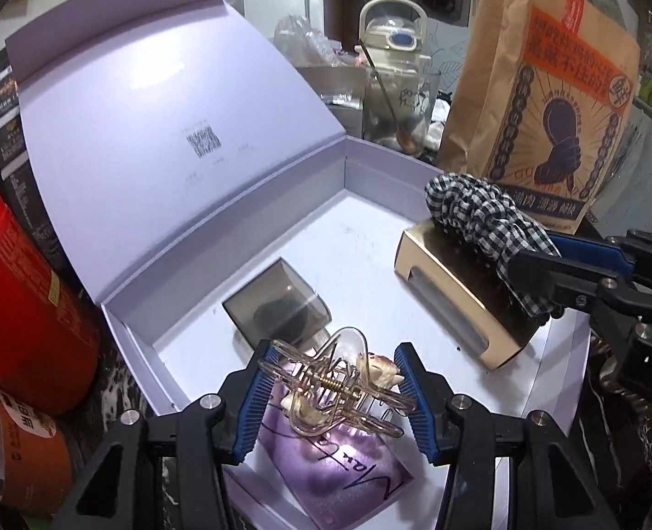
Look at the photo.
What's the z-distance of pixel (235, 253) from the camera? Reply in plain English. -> Measured from the camera, pixel (235, 253) is 19.0 centimetres away.
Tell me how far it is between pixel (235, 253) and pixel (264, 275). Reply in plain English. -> The actual distance between pixel (235, 253) and pixel (264, 275) is close to 4.9 centimetres.
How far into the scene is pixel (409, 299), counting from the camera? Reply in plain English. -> Relative to the camera, pixel (409, 299) sits at a depth of 18.1 centimetres.
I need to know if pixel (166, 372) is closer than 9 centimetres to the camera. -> No
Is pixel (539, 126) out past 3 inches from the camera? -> Yes
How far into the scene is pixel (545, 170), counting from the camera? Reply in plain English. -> The z-distance from the camera to pixel (545, 170) is 17.2 centimetres.
